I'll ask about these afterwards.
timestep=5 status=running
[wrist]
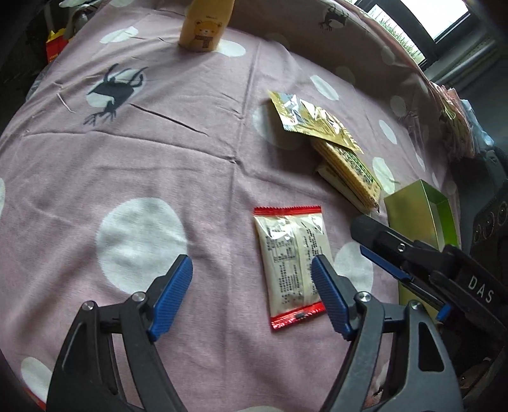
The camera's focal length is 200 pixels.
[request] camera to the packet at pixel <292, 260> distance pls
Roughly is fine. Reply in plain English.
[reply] The packet at pixel <292, 260> sits about 145 mm away.
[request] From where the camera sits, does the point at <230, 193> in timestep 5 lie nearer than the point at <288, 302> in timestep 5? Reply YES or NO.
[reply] NO.
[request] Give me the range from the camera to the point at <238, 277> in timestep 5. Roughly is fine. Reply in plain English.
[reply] Close to 135 mm.
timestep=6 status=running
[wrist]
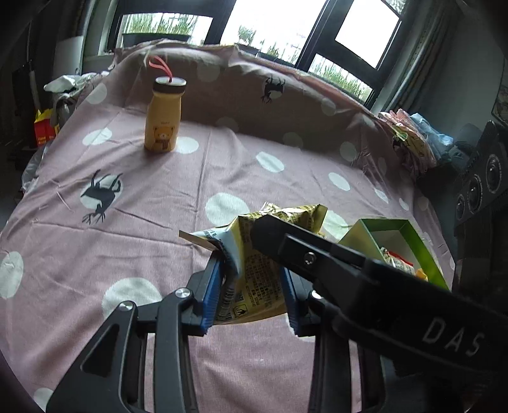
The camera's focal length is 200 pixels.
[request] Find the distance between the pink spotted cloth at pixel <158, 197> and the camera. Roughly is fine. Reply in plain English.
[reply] Roughly 255 mm from the viewpoint.
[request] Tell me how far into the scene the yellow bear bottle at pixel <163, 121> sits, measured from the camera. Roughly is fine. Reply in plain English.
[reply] Approximately 289 mm.
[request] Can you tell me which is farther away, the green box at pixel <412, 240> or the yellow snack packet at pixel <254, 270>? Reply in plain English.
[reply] The green box sits farther back.
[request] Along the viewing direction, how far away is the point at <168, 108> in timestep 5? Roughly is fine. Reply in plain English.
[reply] Roughly 160 mm from the viewpoint.
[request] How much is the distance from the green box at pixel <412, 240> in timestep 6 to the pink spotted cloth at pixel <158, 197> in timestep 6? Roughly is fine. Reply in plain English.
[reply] It comes to 489 mm.
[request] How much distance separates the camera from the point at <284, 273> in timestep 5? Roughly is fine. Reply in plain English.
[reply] 140 mm.
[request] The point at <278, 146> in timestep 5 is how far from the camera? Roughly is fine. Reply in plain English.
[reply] It's roughly 198 mm from the lens.
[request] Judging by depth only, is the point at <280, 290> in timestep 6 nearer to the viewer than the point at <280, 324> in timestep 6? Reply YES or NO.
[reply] YES.
